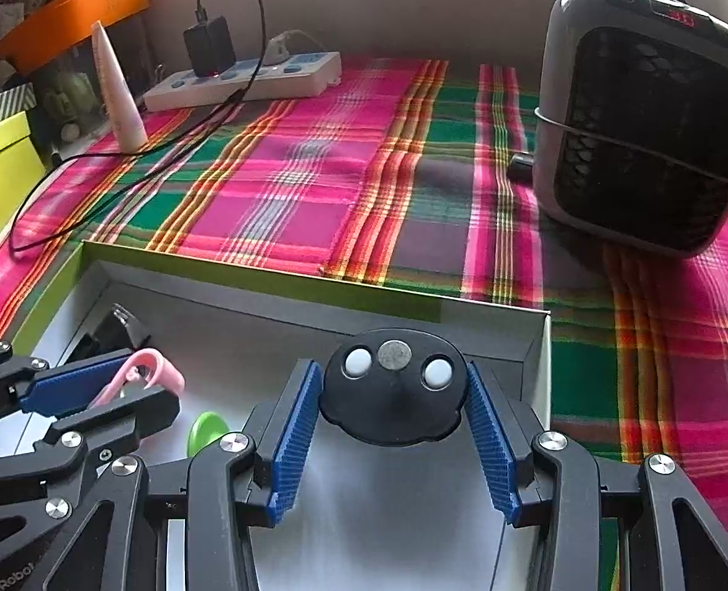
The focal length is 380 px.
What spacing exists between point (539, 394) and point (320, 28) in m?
0.503

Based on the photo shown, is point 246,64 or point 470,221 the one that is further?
point 246,64

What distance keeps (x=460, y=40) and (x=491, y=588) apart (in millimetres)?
507

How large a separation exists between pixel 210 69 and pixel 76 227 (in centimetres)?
24.0

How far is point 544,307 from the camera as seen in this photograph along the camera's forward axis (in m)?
0.160

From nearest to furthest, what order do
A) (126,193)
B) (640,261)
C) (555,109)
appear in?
1. (555,109)
2. (640,261)
3. (126,193)

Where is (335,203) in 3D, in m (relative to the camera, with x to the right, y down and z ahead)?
(-0.017, -0.054, 0.220)

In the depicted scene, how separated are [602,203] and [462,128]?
0.143 meters

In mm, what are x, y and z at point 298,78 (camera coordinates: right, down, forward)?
(-65, -205, 319)

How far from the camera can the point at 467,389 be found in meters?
0.109

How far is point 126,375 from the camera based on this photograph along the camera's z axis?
5.08 inches

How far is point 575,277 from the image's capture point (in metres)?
0.167

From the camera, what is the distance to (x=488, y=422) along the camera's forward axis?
8.9 centimetres

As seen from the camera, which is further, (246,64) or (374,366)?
(246,64)

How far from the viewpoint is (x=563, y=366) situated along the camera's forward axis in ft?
0.462

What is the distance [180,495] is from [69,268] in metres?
0.173

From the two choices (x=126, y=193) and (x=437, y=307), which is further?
(x=126, y=193)

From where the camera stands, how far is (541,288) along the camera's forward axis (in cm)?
16.6

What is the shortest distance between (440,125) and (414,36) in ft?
0.742

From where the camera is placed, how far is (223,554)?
0.164 feet

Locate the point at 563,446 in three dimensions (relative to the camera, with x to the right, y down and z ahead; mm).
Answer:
(44, 35, 73)

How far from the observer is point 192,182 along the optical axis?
256 mm

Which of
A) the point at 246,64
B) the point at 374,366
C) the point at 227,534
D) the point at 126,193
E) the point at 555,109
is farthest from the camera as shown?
the point at 246,64
